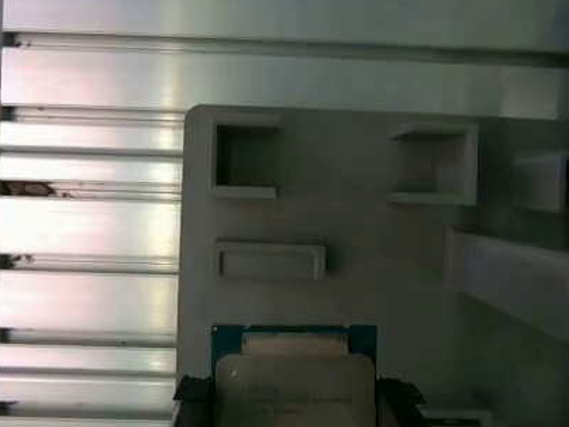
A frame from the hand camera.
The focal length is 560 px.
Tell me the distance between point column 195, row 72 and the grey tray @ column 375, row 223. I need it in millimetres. 125 millimetres.
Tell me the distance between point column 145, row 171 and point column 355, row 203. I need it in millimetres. 113 millimetres.
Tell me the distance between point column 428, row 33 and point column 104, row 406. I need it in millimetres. 268 millimetres.
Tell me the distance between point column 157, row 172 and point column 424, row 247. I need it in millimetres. 148 millimetres.
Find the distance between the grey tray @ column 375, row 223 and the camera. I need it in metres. 0.299 metres.
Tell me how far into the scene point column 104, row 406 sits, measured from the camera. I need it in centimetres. 30.2 centimetres.
